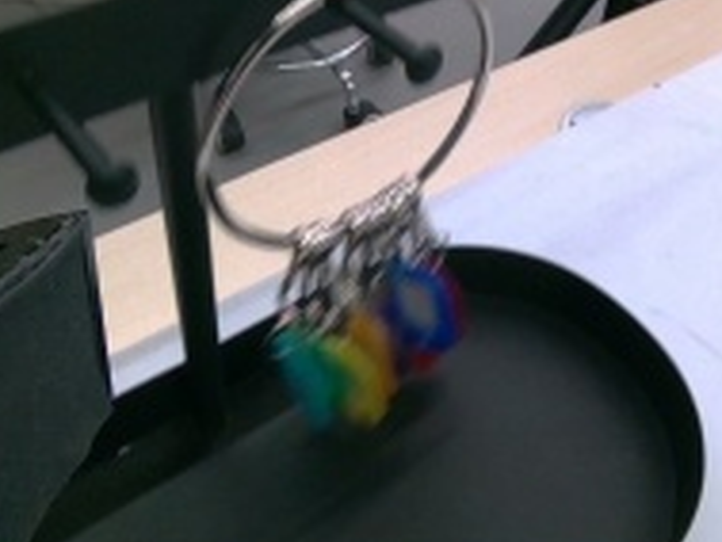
1. i need the depth for the point at x=82, y=524
Measure in inches.
11.5 in
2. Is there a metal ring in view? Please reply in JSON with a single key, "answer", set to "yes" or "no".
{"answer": "yes"}
3. What distance is the black stand at x=181, y=223 from the camera at in inches?
8.9 in
4. Where along the depth axis is the point at x=674, y=326, counting from the camera in inches?
13.9 in
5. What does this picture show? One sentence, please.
A large metal ring holding a bunch of blurry, colourful tags hangs over the round-edged black tray of a stand with pegs, on a light wooden table.
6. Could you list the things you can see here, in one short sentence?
A metal ring with colourful tags, a black stand with pegs and a tray-like base, a dark object at the left, a light wood surface, a white sheet and some chair parts.
